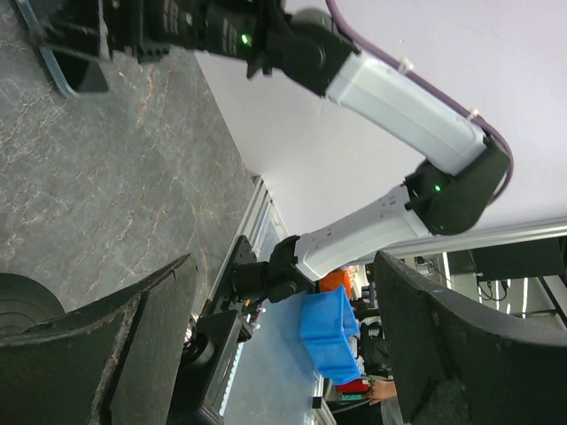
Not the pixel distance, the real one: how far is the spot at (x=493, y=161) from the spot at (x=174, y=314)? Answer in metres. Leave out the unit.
0.369

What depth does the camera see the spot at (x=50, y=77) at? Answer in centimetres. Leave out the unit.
34.7

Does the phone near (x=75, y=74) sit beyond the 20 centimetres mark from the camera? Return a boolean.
true

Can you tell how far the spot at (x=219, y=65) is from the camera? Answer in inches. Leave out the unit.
27.0

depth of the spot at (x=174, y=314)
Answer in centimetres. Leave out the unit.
11.8

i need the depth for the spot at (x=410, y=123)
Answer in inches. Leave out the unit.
14.5

